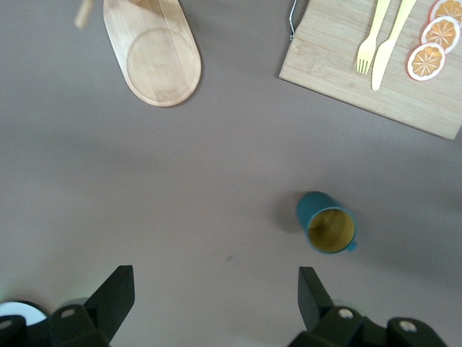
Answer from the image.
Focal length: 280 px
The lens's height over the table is fifty-two centimetres.
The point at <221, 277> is zero centimetres above the table.
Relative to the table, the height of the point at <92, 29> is zero centimetres.
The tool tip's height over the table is thirty-seven centimetres.
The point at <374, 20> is two centimetres above the table.
